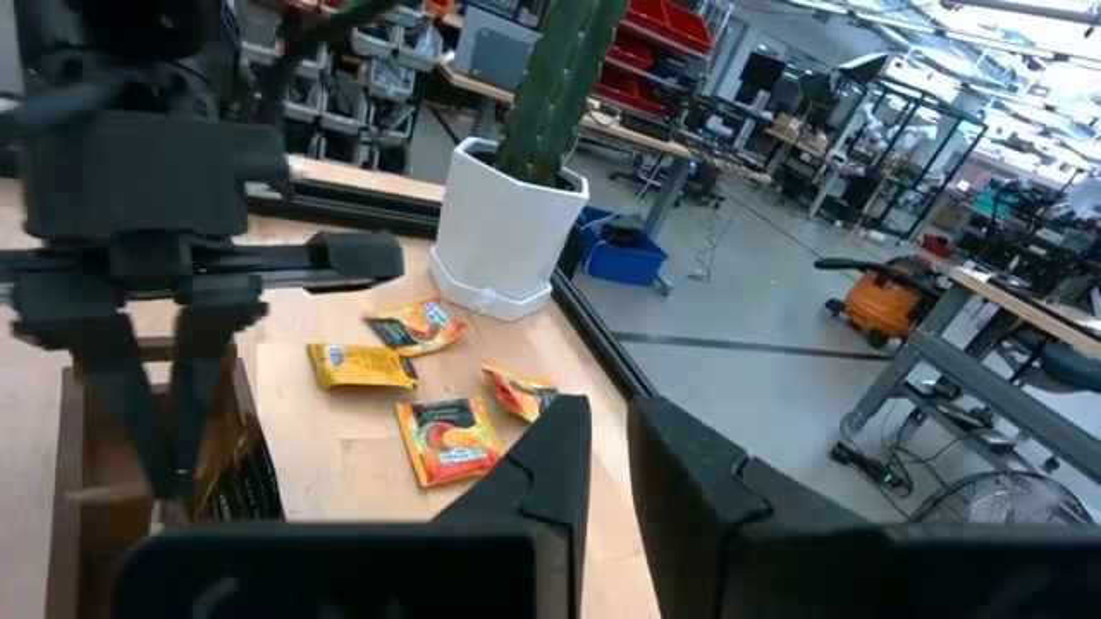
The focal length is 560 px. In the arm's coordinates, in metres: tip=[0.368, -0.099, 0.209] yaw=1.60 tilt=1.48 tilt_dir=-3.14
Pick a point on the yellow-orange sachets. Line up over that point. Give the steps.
Yellow-orange sachets: pixel (365, 367)
Where the gripper would land: below the picture
Offset right in the picture ~ -0.091 m
Offset up in the picture ~ 0.254 m
Picture right, in the arm's axes = (cos(yaw), sin(yaw)) = (cos(1.60), sin(1.60)) = (-0.029, 1.000)
Picture up, in the arm's axes = (-sin(yaw), cos(yaw)) = (-1.000, -0.029)
Move = offset right * picture right + offset up * picture up = -0.091 * (-0.029, 1.000) + 0.254 * (-1.000, -0.029) = (-0.251, -0.098) m
New position = tip + move = (0.368, -0.099) + (-0.251, -0.098) = (0.117, -0.197) m
Length of the move = sqrt((-0.251)**2 + (-0.098)**2) = 0.269 m
Lined up to begin with (within 0.02 m)? 0.269 >= 0.02, so no
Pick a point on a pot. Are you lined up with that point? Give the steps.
Pot: pixel (503, 245)
Where the gripper would land: below the picture
Offset right in the picture ~ -0.023 m
Offset up in the picture ~ 0.393 m
Picture right, in the arm's axes = (cos(yaw), sin(yaw)) = (cos(1.60), sin(1.60)) = (-0.029, 1.000)
Picture up, in the arm's axes = (-sin(yaw), cos(yaw)) = (-1.000, -0.029)
Move = offset right * picture right + offset up * picture up = -0.023 * (-0.029, 1.000) + 0.393 * (-1.000, -0.029) = (-0.392, -0.034) m
New position = tip + move = (0.368, -0.099) + (-0.392, -0.034) = (-0.024, -0.133) m
Length of the move = sqrt((-0.392)**2 + (-0.034)**2) = 0.393 m
Lined up (within 0.02 m)? 0.393 >= 0.02, so no
